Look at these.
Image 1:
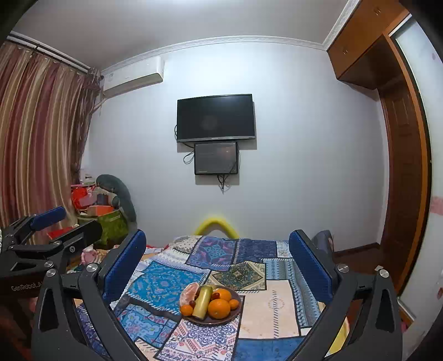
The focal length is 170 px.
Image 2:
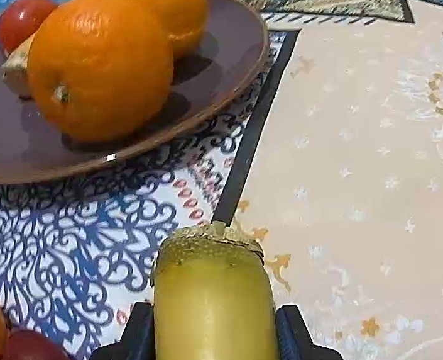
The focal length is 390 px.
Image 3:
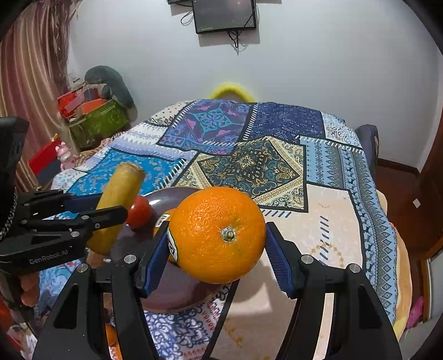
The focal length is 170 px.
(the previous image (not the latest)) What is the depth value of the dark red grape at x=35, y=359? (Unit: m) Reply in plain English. From the look of it, the dark red grape at x=35, y=359 is 0.10 m from the camera.
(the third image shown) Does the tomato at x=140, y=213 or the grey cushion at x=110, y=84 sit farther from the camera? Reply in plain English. Between the grey cushion at x=110, y=84 and the tomato at x=140, y=213, the one that lies farther from the camera is the grey cushion.
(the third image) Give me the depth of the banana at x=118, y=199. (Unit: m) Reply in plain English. The banana at x=118, y=199 has a depth from the camera of 0.15 m.
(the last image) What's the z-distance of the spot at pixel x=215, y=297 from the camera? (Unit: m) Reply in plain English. From where the picture was taken, the spot at pixel x=215, y=297 is about 0.16 m away.
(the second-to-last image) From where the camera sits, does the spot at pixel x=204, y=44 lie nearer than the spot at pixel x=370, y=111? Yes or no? no
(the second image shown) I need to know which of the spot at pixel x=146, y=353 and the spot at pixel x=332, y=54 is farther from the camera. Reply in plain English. Between the spot at pixel x=146, y=353 and the spot at pixel x=332, y=54, the one lying at greater depth is the spot at pixel x=332, y=54.
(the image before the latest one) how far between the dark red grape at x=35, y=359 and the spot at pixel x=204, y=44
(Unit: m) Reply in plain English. The straight-line distance between the dark red grape at x=35, y=359 and the spot at pixel x=204, y=44 is 0.18 m.
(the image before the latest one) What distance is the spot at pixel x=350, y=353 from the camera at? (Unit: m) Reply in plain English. Along the camera's viewing axis, the spot at pixel x=350, y=353 is 0.11 m out.
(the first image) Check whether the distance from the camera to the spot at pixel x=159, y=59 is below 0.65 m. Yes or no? no
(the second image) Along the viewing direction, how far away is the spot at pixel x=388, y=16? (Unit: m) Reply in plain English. The scene depth at the spot at pixel x=388, y=16 is 0.24 m.
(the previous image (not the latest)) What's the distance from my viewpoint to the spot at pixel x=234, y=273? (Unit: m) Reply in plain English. The distance from the camera to the spot at pixel x=234, y=273 is 0.10 m.
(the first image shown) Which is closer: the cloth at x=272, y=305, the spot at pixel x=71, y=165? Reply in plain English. Between the cloth at x=272, y=305 and the spot at pixel x=71, y=165, the one closer to the camera is the cloth at x=272, y=305.
